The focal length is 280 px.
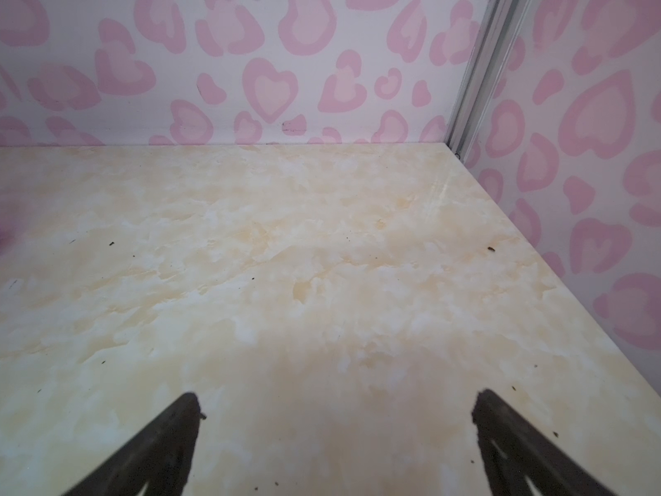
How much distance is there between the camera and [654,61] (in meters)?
0.228

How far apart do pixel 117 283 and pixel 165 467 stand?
195mm

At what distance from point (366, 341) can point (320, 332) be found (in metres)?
0.034

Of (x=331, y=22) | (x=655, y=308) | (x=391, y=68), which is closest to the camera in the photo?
(x=655, y=308)

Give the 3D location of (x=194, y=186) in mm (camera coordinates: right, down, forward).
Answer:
(-154, -65, 318)

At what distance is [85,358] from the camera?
184mm

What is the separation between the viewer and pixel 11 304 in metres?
0.208

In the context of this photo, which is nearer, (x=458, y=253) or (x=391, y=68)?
(x=458, y=253)

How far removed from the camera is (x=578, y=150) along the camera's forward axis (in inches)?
11.48

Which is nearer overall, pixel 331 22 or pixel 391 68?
pixel 331 22

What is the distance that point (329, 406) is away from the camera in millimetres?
172

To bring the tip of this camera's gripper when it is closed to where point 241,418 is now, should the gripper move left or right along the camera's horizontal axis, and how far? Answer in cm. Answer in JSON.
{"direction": "left", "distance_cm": 5.3}

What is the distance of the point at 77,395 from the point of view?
0.170 meters

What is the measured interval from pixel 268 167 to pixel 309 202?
0.083m

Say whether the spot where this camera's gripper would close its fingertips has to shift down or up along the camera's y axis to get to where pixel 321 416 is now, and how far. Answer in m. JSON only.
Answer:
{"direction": "down", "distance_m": 0.045}

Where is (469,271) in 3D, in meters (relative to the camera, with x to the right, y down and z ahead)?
(0.129, 0.021, 0.255)

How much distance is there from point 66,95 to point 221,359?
39.6cm

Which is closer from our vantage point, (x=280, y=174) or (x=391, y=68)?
(x=280, y=174)

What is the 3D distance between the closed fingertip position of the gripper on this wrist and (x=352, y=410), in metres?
0.089

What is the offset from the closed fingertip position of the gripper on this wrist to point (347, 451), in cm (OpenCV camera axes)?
(0.9, 5.7, 6.2)

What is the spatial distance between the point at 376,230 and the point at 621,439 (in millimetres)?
218

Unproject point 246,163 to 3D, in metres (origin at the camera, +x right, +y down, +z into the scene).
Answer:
(-0.106, -0.100, 0.355)

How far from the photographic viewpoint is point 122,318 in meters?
0.205

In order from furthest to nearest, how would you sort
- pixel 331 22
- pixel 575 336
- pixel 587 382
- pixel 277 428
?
1. pixel 331 22
2. pixel 575 336
3. pixel 587 382
4. pixel 277 428

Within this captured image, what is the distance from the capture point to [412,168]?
374 millimetres

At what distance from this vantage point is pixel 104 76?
1.143ft

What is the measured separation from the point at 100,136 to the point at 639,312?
0.649 metres
